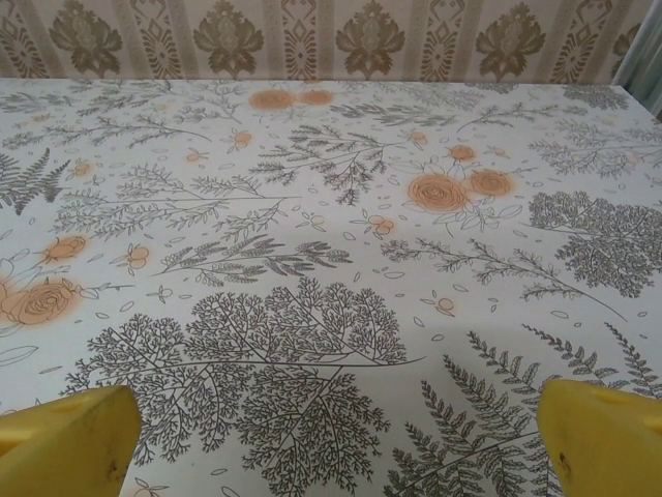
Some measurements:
does the spot at (1, 271) exceed 50 cm in distance from the camera
Write 1 for yes and 0 for no.
0

Work out which of the spot at (171, 410) and the spot at (464, 200) is closer to the camera.
the spot at (171, 410)

Determine the distance from the spot at (464, 200) to the spot at (474, 133).
approx. 9.1 cm

Based on this photo, what's the distance between the spot at (381, 251) and the spot at (171, 410)?
approx. 13.7 cm

what is distance of the spot at (26, 308) to the camera
approx. 20.8 cm

what is distance of the spot at (381, 251) to the camera
approx. 24.0 cm

Camera-to-spot at (596, 265) range?
approx. 23.4 cm

